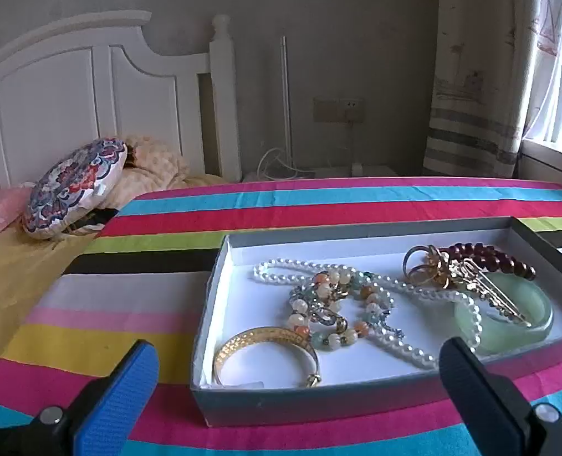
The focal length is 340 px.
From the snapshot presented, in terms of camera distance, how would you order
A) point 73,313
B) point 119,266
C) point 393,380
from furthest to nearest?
1. point 119,266
2. point 73,313
3. point 393,380

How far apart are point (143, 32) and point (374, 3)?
804 mm

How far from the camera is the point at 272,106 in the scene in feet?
3.656

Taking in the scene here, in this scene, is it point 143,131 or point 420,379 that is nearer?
point 420,379

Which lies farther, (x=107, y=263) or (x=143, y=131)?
(x=143, y=131)

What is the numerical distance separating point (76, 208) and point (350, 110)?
90.8 centimetres

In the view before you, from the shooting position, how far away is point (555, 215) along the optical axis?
37.8 cm

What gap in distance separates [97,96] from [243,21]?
22.72 inches

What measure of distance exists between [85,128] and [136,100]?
23.6cm

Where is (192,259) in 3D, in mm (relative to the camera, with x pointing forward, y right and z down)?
(328, -88, 31)

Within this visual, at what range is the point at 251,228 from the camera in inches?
15.23

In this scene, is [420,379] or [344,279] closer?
[420,379]

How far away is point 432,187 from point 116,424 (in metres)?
0.519

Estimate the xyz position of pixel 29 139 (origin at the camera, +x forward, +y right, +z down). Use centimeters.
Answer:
(109.7, -104.0, -37.9)

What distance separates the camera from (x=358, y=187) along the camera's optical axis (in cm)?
49.6

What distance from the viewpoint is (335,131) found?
115.1cm

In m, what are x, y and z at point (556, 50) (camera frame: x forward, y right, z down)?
(0.519, 0.631, -0.432)

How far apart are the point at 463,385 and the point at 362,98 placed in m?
1.159

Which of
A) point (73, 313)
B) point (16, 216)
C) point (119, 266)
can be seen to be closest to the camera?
point (73, 313)

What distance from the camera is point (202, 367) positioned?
0.159 m

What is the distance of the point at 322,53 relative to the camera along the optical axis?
104.3cm

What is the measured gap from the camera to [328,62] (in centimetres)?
105.6

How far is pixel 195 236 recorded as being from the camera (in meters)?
0.378
